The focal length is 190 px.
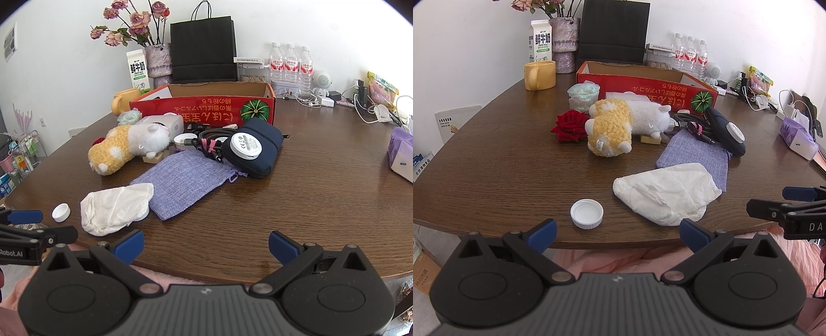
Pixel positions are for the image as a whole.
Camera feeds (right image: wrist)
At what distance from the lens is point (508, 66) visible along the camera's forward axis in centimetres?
70.5

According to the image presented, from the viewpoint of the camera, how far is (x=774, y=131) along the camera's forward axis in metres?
0.474

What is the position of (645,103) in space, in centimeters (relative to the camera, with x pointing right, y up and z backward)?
(3.9, 10.1, -26.8)

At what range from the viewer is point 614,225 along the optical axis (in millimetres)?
174

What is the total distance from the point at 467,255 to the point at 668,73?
658 mm

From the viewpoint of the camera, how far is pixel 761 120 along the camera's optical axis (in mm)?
545

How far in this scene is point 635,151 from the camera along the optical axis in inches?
10.76

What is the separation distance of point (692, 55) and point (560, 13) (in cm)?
58.3

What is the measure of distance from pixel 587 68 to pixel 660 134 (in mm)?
380

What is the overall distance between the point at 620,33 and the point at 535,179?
666 millimetres

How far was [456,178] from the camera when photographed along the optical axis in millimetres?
193

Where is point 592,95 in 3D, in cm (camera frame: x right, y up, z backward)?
(-4.7, 14.0, -32.9)

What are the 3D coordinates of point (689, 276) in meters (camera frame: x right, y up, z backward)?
(0.025, -0.037, -0.058)

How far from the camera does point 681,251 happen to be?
0.165 metres

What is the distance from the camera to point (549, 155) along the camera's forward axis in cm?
24.8

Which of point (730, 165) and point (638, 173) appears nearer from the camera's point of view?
point (638, 173)

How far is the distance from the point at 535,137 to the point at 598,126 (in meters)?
0.124

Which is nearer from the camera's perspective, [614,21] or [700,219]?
[700,219]

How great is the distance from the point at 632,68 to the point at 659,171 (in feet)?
1.516

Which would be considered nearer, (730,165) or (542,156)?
(542,156)

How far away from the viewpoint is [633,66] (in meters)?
0.540

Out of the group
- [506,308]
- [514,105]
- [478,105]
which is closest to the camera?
[506,308]

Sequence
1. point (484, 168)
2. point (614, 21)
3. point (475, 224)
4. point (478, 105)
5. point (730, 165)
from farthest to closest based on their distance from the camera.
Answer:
1. point (478, 105)
2. point (614, 21)
3. point (730, 165)
4. point (484, 168)
5. point (475, 224)
